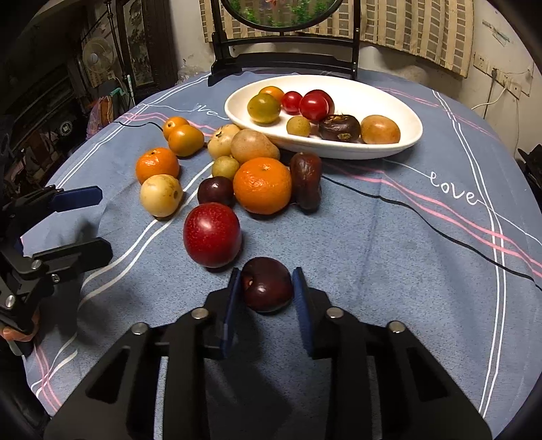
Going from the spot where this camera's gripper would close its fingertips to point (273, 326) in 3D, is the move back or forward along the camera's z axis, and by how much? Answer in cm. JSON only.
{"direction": "back", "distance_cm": 2.1}

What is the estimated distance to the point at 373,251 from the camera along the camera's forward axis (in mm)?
130

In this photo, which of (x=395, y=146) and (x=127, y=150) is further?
(x=127, y=150)

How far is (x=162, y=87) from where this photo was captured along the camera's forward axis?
1.17 m

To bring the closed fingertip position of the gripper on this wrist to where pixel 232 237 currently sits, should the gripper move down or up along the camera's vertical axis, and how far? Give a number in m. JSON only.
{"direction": "up", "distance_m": 0.027}

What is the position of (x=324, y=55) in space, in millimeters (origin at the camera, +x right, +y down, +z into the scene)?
(126, -375, 348)

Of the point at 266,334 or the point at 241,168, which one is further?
the point at 241,168

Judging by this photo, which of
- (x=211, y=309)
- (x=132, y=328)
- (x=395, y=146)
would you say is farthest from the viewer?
(x=395, y=146)

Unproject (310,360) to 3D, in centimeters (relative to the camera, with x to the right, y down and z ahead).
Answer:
(2.3, 7.5, 9.2)

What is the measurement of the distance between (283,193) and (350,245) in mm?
60

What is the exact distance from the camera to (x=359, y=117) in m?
0.24

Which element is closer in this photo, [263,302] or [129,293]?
[263,302]

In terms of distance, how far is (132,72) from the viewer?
114.7 cm

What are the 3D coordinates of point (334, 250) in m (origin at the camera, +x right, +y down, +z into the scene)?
(0.044, 0.020, 0.135)

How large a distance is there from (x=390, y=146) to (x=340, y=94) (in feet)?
0.65

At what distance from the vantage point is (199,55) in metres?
1.08

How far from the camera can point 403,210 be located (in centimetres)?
14.2

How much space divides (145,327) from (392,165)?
0.24 meters

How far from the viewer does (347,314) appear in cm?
7.5

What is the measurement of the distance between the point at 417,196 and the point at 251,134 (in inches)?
6.32

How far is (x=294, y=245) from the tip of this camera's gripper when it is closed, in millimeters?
29

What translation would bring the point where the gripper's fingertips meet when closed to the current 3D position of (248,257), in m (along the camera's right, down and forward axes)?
(-0.015, -0.011, 0.011)

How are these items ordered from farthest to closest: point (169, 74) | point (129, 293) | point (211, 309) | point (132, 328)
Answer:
1. point (169, 74)
2. point (129, 293)
3. point (211, 309)
4. point (132, 328)

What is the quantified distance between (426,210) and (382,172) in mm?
55

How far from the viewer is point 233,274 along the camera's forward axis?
11.2cm

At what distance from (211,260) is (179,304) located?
3.9 centimetres

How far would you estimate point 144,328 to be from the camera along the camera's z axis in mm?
63
